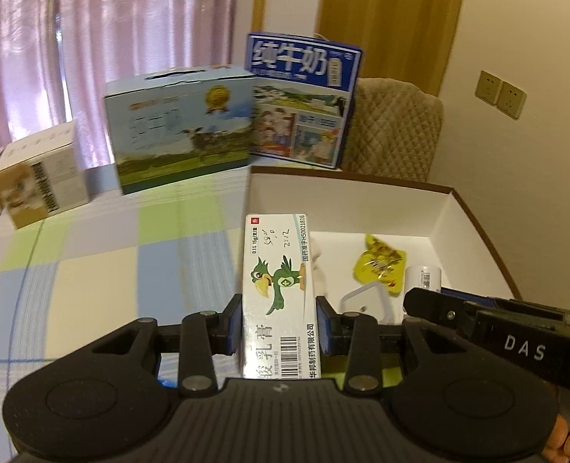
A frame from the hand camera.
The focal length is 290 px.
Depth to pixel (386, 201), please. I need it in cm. 43.7cm.
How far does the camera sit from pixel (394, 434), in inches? 1.7in.
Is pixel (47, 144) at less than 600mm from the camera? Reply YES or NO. YES.
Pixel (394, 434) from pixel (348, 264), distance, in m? 0.400m.
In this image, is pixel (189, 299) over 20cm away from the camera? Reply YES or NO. YES.
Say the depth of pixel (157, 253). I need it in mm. 403mm.
